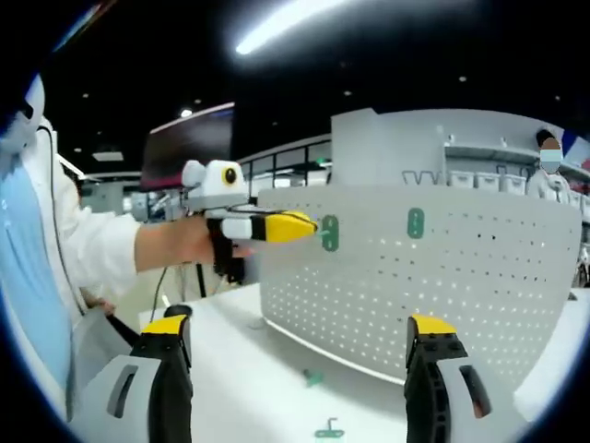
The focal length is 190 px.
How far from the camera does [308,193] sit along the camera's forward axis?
38.2 cm

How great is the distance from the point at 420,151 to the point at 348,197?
260.8 cm

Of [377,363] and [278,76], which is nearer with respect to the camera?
[377,363]

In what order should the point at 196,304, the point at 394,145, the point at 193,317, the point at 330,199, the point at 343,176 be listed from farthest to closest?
the point at 343,176 > the point at 394,145 > the point at 196,304 > the point at 193,317 > the point at 330,199

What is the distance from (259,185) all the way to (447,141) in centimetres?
440.2

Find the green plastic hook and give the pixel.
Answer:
[329, 233]

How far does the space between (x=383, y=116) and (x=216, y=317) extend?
10.214 feet

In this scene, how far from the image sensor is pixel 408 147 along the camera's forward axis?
2.241 metres

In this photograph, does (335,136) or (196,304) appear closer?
(196,304)

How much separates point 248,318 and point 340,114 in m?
3.162

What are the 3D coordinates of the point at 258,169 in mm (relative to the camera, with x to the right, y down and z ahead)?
(-1068, -1587, 5004)

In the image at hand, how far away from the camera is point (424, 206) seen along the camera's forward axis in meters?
0.239

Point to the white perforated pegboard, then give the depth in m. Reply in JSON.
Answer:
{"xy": [442, 286], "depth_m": 0.224}

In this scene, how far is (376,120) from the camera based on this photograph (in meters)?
2.437

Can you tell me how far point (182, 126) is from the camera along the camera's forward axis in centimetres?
70.4

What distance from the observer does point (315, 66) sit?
1736 millimetres

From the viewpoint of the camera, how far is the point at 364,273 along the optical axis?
0.314 m

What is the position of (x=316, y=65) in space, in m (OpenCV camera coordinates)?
(0.215, -1.925, 1.715)

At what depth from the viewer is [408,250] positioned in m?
0.261
